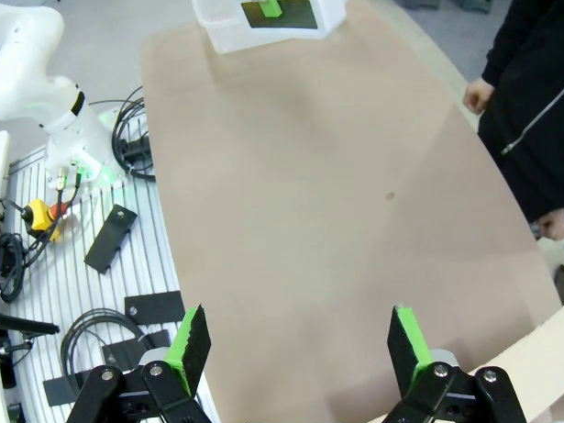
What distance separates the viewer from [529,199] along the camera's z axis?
59.7 centimetres

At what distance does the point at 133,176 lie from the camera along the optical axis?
0.72m

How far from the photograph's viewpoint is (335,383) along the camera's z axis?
410 mm

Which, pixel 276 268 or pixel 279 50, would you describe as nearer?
pixel 276 268

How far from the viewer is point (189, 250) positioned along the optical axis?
1.619 feet

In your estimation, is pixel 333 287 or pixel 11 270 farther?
pixel 11 270

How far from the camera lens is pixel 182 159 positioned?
559 mm

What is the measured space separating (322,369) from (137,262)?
43.2 centimetres

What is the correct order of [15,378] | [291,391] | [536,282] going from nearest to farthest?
[291,391], [536,282], [15,378]

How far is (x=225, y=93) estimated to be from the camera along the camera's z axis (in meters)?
0.62

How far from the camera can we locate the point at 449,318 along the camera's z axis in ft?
1.43

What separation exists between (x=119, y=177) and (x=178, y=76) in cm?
26.8

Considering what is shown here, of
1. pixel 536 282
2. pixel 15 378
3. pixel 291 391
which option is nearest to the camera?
pixel 291 391

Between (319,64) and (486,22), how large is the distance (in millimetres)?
2496

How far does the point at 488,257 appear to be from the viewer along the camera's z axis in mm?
470

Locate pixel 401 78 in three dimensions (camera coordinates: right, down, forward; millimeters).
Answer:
(246, -276, 621)

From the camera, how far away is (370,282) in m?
0.47

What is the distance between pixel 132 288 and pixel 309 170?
0.42m

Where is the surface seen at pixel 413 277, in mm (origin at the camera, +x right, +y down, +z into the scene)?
(196, 98, 464)

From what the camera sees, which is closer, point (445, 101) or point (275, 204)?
point (275, 204)

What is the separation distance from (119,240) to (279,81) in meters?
0.46

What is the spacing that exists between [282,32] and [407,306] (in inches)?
15.94

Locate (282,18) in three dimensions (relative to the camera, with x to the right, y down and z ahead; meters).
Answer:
(0.000, -0.225, 0.344)
